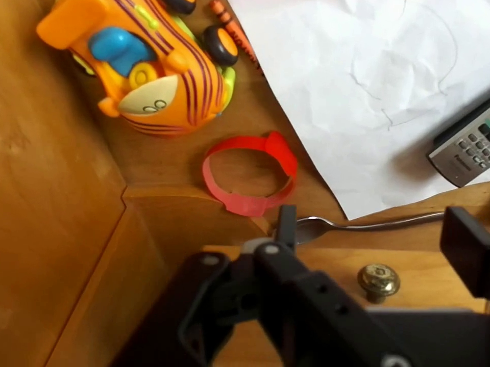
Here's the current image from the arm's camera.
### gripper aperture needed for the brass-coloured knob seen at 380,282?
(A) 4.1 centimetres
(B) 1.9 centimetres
(B) 1.9 centimetres

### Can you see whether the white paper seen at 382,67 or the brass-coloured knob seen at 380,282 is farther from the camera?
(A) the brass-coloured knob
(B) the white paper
(B) the white paper

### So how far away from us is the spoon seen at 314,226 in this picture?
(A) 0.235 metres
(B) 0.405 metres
(B) 0.405 metres

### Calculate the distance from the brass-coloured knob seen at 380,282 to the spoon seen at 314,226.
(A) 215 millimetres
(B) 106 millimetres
(A) 215 millimetres

